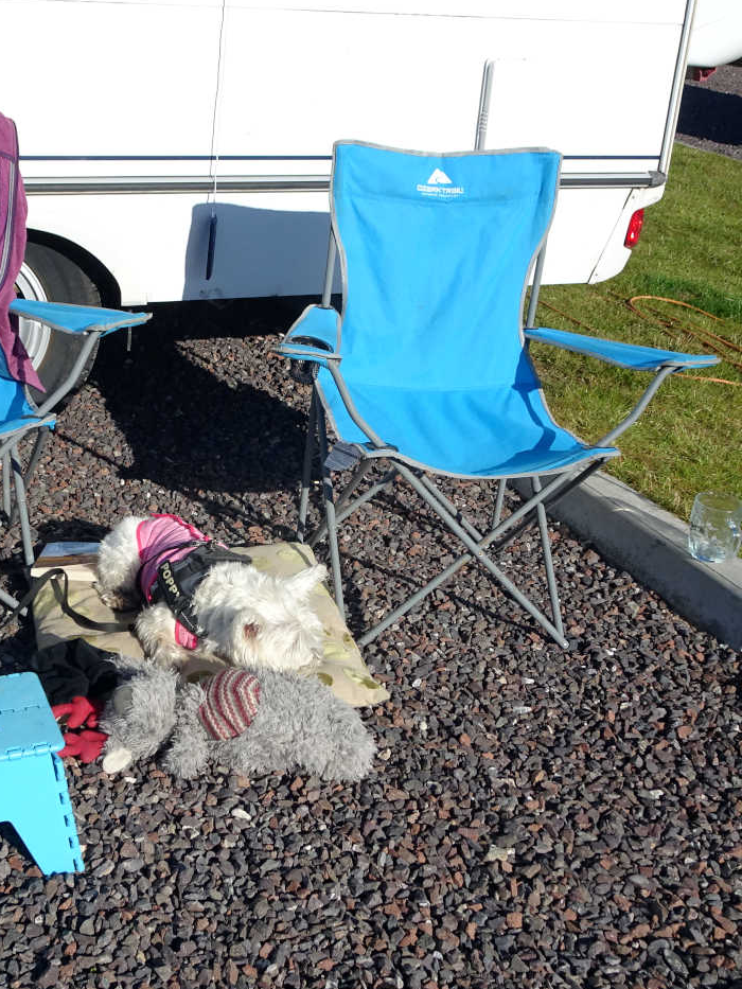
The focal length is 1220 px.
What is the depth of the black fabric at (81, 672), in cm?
269.9
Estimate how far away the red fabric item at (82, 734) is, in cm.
258.6
